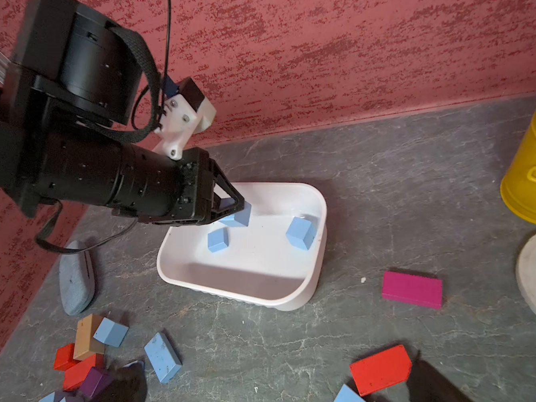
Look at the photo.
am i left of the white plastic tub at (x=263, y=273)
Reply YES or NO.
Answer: NO
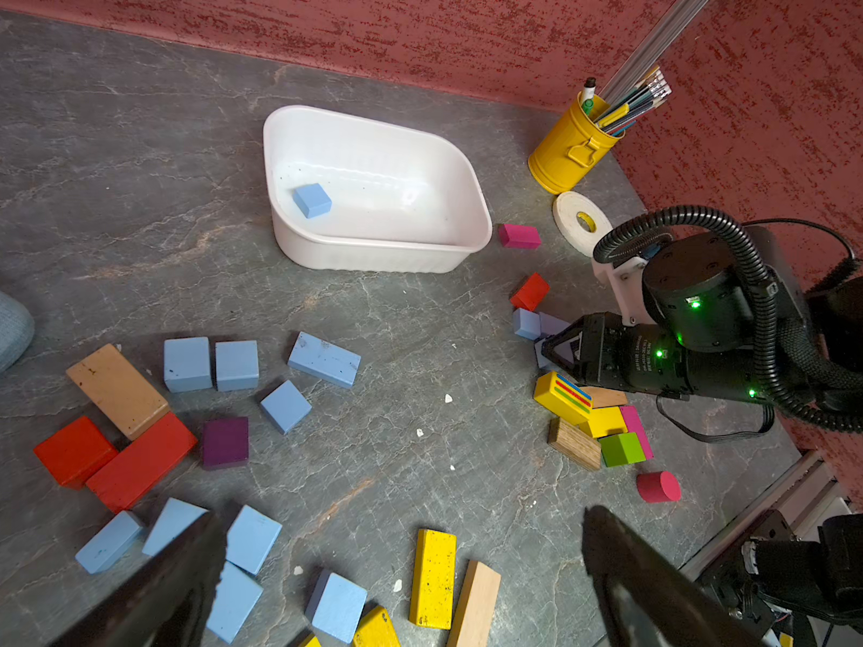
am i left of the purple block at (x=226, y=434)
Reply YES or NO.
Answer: NO
